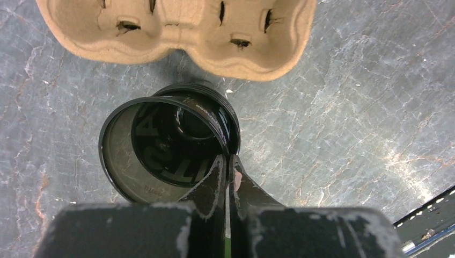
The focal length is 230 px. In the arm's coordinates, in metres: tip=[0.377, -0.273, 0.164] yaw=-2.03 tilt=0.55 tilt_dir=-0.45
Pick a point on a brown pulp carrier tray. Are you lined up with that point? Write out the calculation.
Brown pulp carrier tray: at (242, 37)
Going straight down, the gripper lands at: (228, 145)
Error right in the picture ≈ 0.013 m
Error up in the picture ≈ 0.078 m
Picture right, in the arm's axes = (cos(yaw), sin(yaw)) = (cos(-2.03), sin(-2.03)) = (-0.443, -0.896)
Picture up, in the arm's axes = (-sin(yaw), cos(yaw)) = (0.896, -0.443)
Move = error right * picture right + error up * picture up = 0.013 * (-0.443, -0.896) + 0.078 * (0.896, -0.443) = (0.064, -0.046) m
Target = tip + move = (0.377, -0.273) + (0.064, -0.046) = (0.441, -0.319) m
Distance to move = sqrt(0.064^2 + (-0.046)^2) = 0.079 m
Lined up (within 0.02 m)? 0.079 >= 0.02, so no
